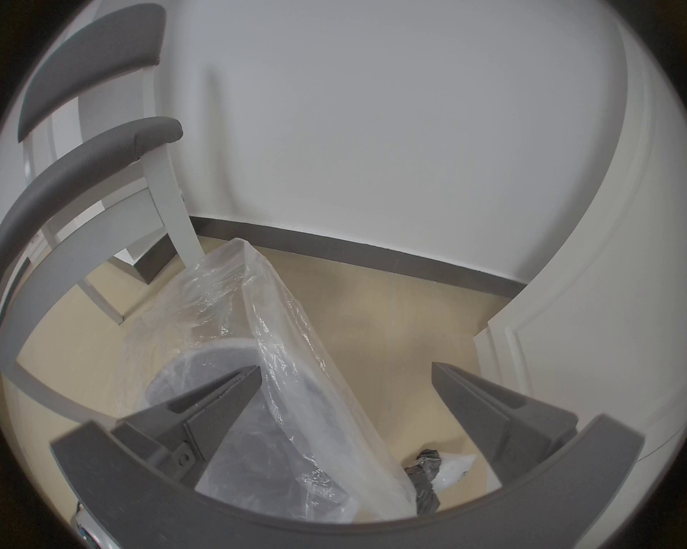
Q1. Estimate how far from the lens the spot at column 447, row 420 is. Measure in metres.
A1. About 0.315 m.

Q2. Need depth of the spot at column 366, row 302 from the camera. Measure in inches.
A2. Depth: 20.6 in.

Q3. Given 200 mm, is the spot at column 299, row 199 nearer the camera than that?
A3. No

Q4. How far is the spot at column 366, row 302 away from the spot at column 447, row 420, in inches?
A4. Best guess: 14.5 in.

